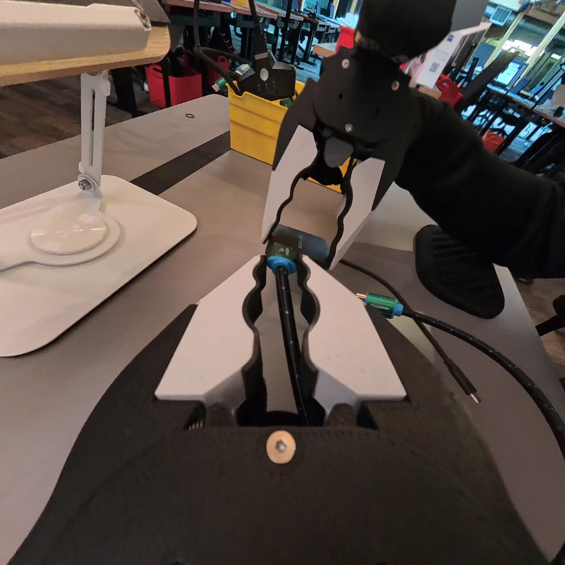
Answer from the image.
hey which is further back, the point at (504, 10) or the point at (100, 323) -> The point at (504, 10)
From the camera's point of view, is the point at (28, 136) or the point at (530, 70) farther away? -> The point at (530, 70)
quick check: the point at (407, 362) or the point at (171, 203) closer to cam? -> The point at (407, 362)
Give the depth of the point at (124, 165) relative to the camera. Roughly is fine. -> 0.36m
distance from the point at (530, 70) to the point at (28, 136)? Roughly is fine. -> 7.49m
